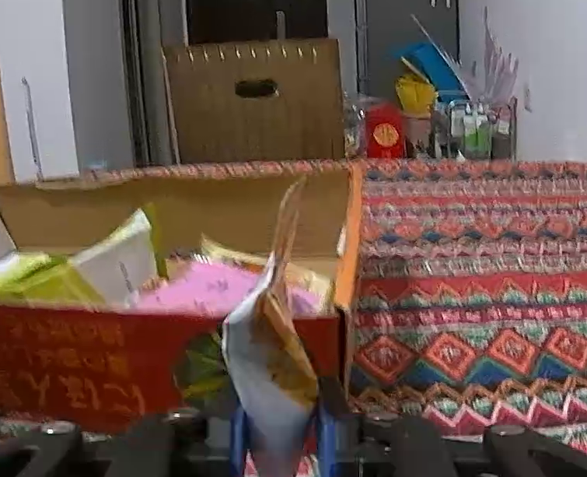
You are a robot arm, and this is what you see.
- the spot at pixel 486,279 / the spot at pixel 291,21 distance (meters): 4.6
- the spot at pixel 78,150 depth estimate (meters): 2.8
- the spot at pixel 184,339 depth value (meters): 0.2
